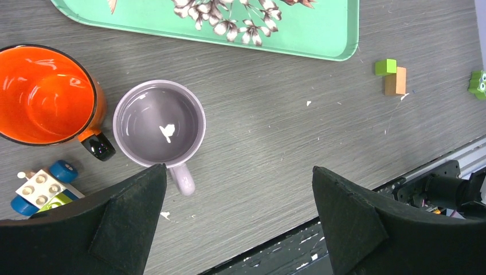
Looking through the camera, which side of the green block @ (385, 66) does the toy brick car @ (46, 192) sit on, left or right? left
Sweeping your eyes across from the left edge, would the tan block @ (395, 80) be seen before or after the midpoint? after
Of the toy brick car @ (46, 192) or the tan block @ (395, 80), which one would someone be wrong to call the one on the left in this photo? the tan block
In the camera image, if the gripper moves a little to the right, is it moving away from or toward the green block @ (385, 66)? toward
